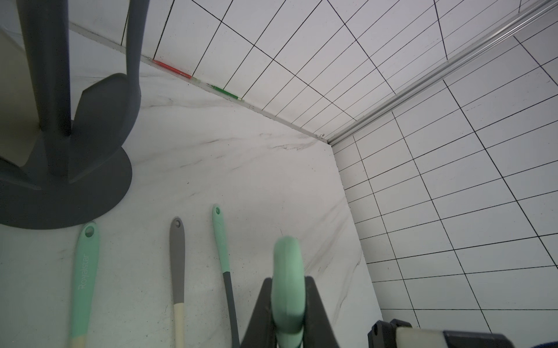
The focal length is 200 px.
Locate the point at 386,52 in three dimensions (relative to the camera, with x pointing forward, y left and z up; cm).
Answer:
(51.7, -25.8, 30.4)

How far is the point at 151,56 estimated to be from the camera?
40.3 centimetres

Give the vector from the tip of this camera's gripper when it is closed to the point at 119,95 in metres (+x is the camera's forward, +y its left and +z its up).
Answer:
(0.068, 0.142, 0.113)

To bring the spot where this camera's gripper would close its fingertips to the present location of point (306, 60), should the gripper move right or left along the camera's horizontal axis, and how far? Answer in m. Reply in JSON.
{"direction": "right", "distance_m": 0.044}

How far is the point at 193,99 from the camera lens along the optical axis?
416 mm

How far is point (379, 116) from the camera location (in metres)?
0.730

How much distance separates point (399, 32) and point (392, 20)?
45 mm

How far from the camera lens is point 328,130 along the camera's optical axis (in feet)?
2.577

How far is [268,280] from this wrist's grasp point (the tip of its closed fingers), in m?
0.012

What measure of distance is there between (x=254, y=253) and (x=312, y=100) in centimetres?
45.6

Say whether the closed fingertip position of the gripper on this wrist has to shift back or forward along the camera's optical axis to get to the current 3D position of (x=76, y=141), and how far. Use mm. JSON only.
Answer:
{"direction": "forward", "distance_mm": 84}

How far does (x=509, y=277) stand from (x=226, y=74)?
2.710 ft

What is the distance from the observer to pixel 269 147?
0.543 metres

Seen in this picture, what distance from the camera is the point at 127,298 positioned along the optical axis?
0.239 metres

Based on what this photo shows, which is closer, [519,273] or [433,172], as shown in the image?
[519,273]

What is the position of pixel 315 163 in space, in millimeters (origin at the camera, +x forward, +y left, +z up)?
(681, -93, 37)

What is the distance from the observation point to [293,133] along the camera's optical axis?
2.146 ft

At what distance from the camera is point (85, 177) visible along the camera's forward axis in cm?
24.9

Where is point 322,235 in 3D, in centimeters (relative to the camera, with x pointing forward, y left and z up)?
(57.1, -9.8, -16.6)

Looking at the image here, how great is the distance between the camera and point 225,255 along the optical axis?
33.7 cm

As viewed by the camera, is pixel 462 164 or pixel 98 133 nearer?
pixel 98 133

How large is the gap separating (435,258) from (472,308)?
0.417ft

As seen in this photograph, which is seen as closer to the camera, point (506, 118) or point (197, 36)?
point (197, 36)

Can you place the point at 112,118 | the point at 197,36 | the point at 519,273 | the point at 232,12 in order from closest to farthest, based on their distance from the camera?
1. the point at 112,118
2. the point at 232,12
3. the point at 197,36
4. the point at 519,273

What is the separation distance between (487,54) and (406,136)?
27.7 cm

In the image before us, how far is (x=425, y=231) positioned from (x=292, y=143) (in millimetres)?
479

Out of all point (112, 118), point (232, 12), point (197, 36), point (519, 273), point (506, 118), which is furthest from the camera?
point (506, 118)
